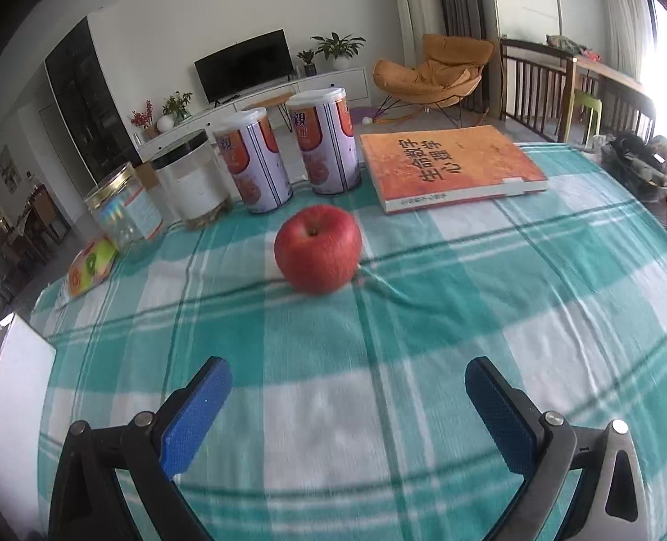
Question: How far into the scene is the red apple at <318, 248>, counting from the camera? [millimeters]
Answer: Approximately 188 millimeters.

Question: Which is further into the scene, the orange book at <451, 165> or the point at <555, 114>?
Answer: The point at <555, 114>.

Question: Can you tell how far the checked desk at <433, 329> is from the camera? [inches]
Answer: Approximately 7.1 inches.

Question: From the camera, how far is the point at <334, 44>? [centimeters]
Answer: Approximately 183.6 centimeters.

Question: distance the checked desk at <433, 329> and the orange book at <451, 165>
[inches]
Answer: Approximately 7.7 inches.

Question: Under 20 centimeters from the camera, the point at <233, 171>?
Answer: No.

